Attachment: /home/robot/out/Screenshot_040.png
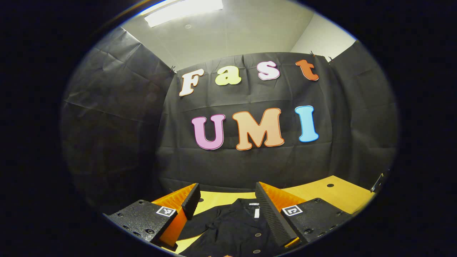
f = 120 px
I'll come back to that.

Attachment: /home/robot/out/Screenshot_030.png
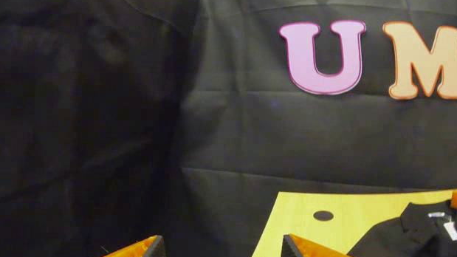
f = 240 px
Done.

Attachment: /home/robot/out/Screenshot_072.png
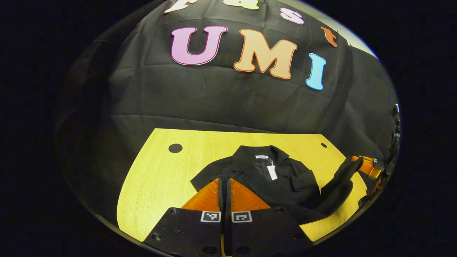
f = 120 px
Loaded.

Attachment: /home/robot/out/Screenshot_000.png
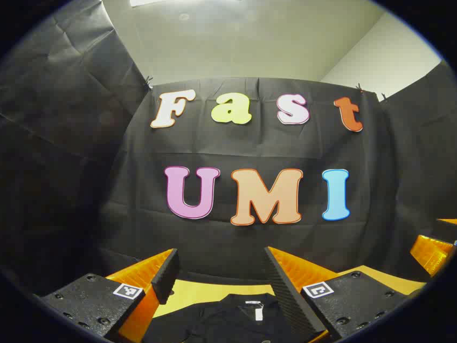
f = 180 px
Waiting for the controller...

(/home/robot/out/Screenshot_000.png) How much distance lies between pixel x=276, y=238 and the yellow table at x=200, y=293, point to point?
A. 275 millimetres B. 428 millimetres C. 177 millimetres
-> B.
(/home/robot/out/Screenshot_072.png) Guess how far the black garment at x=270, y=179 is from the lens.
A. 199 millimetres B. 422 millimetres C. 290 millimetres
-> C.
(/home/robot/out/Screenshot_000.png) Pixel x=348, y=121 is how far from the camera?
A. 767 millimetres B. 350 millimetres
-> A.
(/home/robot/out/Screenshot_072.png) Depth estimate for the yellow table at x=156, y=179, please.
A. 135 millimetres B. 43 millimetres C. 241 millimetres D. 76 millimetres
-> C.
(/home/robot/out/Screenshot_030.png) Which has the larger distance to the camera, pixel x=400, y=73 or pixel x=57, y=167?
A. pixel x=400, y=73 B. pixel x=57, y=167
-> A.
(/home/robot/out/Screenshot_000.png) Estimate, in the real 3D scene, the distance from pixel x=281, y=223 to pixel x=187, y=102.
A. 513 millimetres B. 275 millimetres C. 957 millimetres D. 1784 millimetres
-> C.
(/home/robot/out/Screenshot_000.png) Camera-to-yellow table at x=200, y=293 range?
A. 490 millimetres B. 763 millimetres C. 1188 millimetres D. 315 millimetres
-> A.
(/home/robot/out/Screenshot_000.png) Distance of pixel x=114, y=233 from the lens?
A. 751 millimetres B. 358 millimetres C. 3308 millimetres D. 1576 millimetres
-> A.
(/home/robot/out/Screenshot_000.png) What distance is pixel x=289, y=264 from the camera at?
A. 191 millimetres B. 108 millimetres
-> B.
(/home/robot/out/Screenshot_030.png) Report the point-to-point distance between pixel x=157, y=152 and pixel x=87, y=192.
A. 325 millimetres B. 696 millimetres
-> A.
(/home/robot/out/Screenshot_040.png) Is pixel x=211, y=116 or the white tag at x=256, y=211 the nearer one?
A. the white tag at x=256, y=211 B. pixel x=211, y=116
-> A.
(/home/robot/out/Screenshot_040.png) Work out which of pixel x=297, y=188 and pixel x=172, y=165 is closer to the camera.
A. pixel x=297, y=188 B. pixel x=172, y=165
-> A.
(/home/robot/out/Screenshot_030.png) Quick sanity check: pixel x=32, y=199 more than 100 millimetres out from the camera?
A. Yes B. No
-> A.
